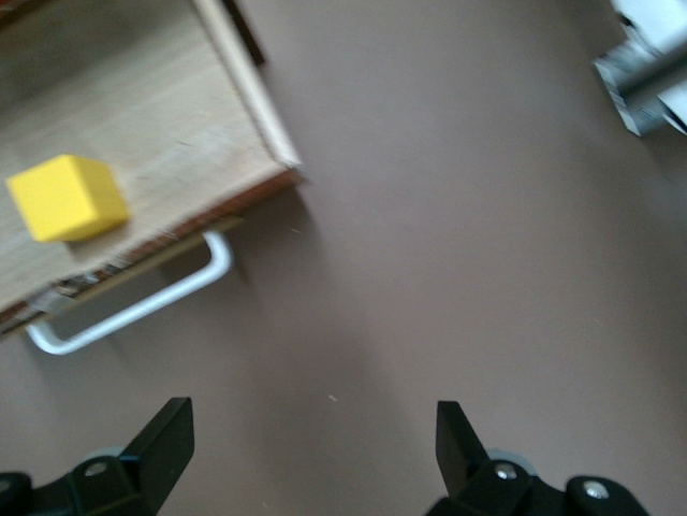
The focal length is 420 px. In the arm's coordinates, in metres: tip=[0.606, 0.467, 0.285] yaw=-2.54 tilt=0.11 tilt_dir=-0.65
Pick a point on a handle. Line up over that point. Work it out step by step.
Handle: pixel (220, 262)
Where the gripper would land: (343, 310)
Offset right in the picture ≈ -0.093 m
Offset up in the picture ≈ 0.057 m
Picture right, in the arm's axes = (cos(yaw), sin(yaw)) = (cos(-2.54), sin(-2.54)) = (-0.824, -0.566)
Picture up, in the arm's axes = (-sin(yaw), cos(yaw)) = (0.566, -0.824)
Move = offset right × picture right + offset up × picture up = -0.093 × (-0.824, -0.566) + 0.057 × (0.566, -0.824) = (0.109, 0.006) m
New position = tip + move = (0.606, 0.467) + (0.109, 0.006) = (0.715, 0.473) m
Length of the move = √(0.109² + 0.006²) = 0.109 m
Lined up before the move (within 0.02 m)? 0.109 ≥ 0.02, so no
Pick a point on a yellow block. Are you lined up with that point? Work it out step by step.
Yellow block: pixel (68, 199)
Where the gripper would land: (343, 310)
Offset right in the picture ≈ -0.185 m
Offset up in the picture ≈ 0.104 m
Picture right, in the arm's axes = (cos(yaw), sin(yaw)) = (cos(-2.54), sin(-2.54)) = (-0.824, -0.566)
Picture up, in the arm's axes = (-sin(yaw), cos(yaw)) = (0.566, -0.824)
Move = offset right × picture right + offset up × picture up = -0.185 × (-0.824, -0.566) + 0.104 × (0.566, -0.824) = (0.211, 0.019) m
New position = tip + move = (0.606, 0.467) + (0.211, 0.019) = (0.817, 0.486) m
Length of the move = √(0.211² + 0.019²) = 0.212 m
Lined up (within 0.02 m)? 0.212 ≥ 0.02, so no
